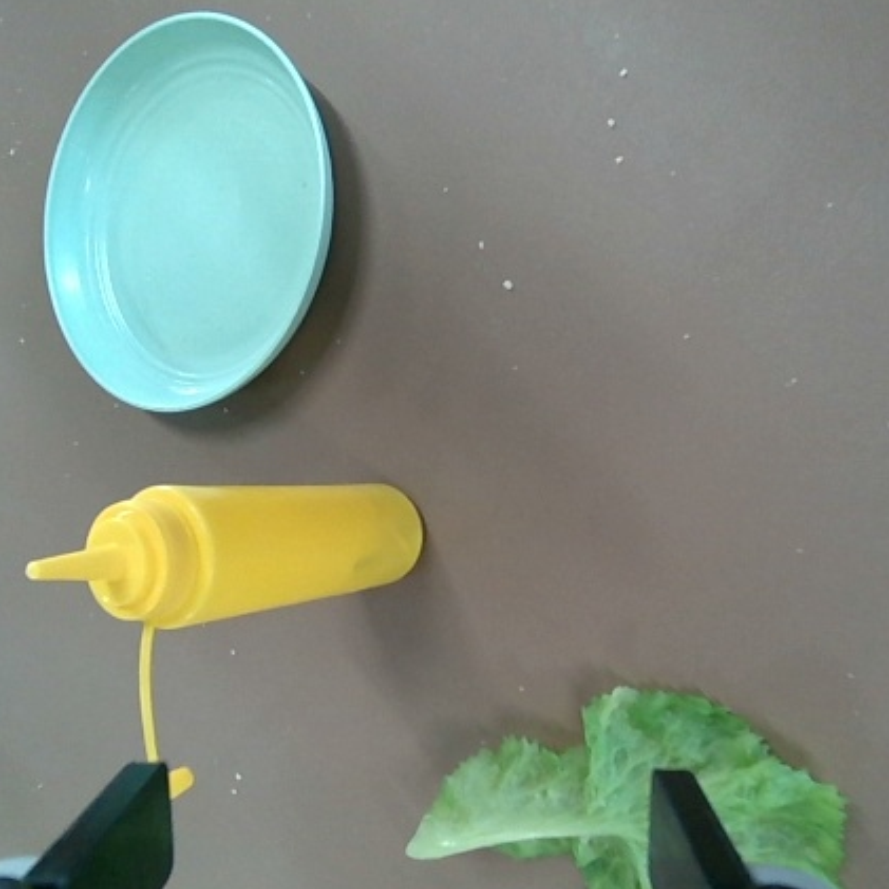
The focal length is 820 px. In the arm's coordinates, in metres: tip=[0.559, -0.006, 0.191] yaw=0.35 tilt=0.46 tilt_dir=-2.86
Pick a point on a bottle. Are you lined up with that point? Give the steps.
Bottle: at (178, 554)
Going straight down, the gripper lands at: (645, 596)
Gap right in the image ≈ -0.115 m
Gap up in the image ≈ 0.032 m
Image right, in the arm's axes = (cos(yaw), sin(yaw)) = (cos(0.35), sin(0.35)) = (0.939, 0.343)
Image up, in the arm's axes = (-sin(yaw), cos(yaw)) = (-0.343, 0.939)
Move = gap right · image right + gap up · image up = -0.115 · (0.939, 0.343) + 0.032 · (-0.343, 0.939) = (-0.119, -0.009) m
Goal = tip + move = (0.559, -0.006) + (-0.119, -0.009) = (0.440, -0.015) m
Distance to move = √((-0.119)² + (-0.009)²) = 0.119 m
Lined up (within 0.02 m)? 0.119 ≥ 0.02, so no
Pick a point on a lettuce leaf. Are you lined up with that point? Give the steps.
Lettuce leaf: at (524, 801)
Going straight down, the gripper lands at: (645, 596)
Gap right in the image ≈ -0.044 m
Gap up in the image ≈ -0.084 m
Image right, in the arm's axes = (cos(yaw), sin(yaw)) = (cos(0.35), sin(0.35)) = (0.939, 0.343)
Image up, in the arm's axes = (-sin(yaw), cos(yaw)) = (-0.343, 0.939)
Move = gap right · image right + gap up · image up = -0.044 · (0.939, 0.343) + (-0.084) · (-0.343, 0.939) = (-0.013, -0.094) m
Goal = tip + move = (0.559, -0.006) + (-0.013, -0.094) = (0.546, -0.100) m
Distance to move = √((-0.013)² + (-0.094)²) = 0.095 m
Lined up (within 0.02 m)? 0.095 ≥ 0.02, so no
